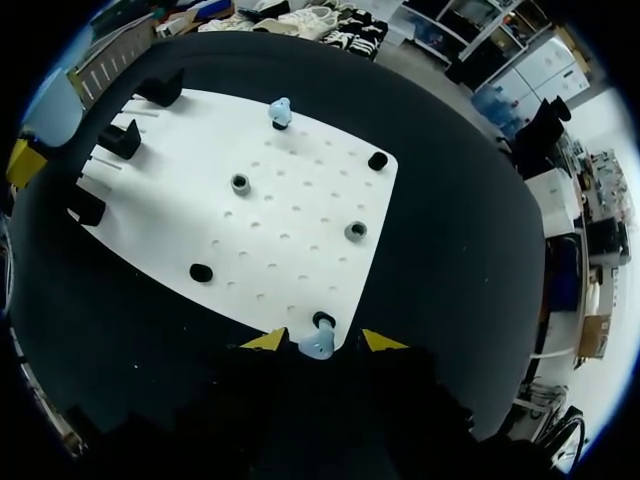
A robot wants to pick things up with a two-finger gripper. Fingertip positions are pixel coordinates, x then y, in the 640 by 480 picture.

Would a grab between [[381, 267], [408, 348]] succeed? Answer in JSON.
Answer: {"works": false, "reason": "misses"}

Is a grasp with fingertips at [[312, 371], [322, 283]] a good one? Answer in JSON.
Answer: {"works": true}

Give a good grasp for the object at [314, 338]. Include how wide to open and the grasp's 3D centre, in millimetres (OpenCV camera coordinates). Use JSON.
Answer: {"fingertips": [[295, 309], [337, 349]], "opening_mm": 37, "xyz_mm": [-4, 48, 119]}

